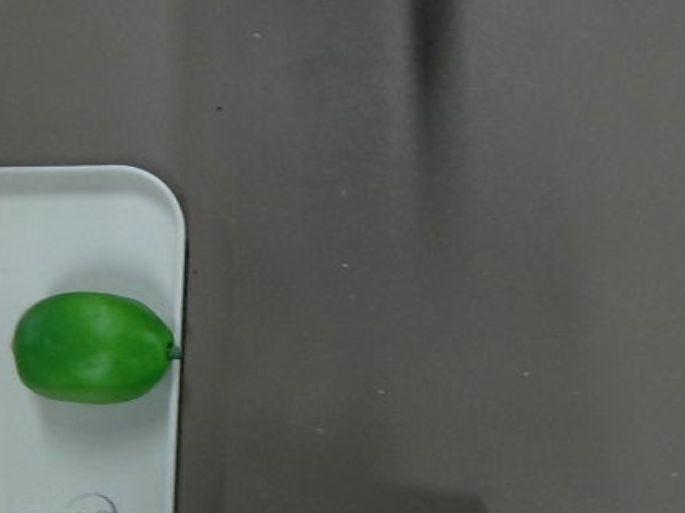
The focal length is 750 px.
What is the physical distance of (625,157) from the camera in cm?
36.6

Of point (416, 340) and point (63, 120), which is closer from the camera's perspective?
point (416, 340)

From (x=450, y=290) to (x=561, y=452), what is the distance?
92 mm

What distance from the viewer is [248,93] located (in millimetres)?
391

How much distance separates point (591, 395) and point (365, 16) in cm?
22.2

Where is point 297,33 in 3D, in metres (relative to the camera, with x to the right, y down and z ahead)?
(-0.023, -0.115, 0.395)

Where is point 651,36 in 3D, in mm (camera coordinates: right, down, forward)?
(157, -112, 378)

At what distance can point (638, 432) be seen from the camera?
1.113ft

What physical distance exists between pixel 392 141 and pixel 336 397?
130 mm

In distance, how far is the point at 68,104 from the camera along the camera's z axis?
39.9cm

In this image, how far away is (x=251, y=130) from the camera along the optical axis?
1.270ft

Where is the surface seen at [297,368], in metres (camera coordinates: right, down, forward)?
(-0.022, 0.054, 0.360)

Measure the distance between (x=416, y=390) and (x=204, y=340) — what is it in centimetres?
10.6

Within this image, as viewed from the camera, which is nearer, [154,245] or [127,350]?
[127,350]

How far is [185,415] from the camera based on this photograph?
0.360 meters

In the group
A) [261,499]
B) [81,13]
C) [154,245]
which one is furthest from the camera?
[81,13]

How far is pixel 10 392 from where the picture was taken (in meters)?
0.369

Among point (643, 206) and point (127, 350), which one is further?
point (643, 206)

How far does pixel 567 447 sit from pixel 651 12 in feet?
0.735

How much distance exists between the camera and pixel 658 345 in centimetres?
34.6

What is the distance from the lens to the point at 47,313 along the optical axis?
0.328m

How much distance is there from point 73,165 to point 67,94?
39mm

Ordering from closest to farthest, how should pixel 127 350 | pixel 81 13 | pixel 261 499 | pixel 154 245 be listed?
1. pixel 127 350
2. pixel 261 499
3. pixel 154 245
4. pixel 81 13
